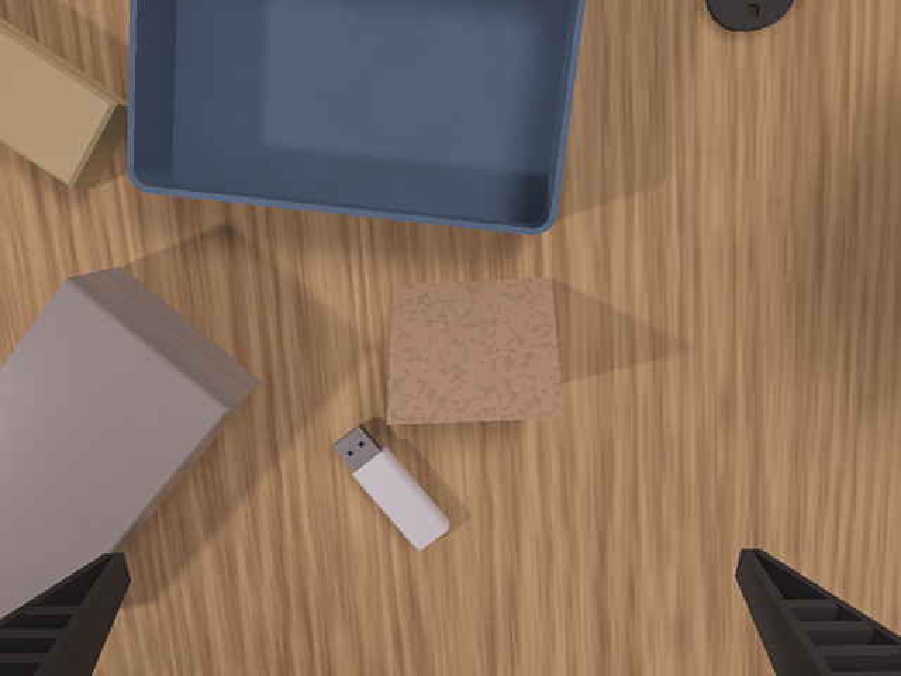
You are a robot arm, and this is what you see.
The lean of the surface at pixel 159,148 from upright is 0 degrees.
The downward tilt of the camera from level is 78 degrees.
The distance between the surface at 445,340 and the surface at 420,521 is 2.7 inches.
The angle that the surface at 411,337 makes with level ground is 44 degrees.
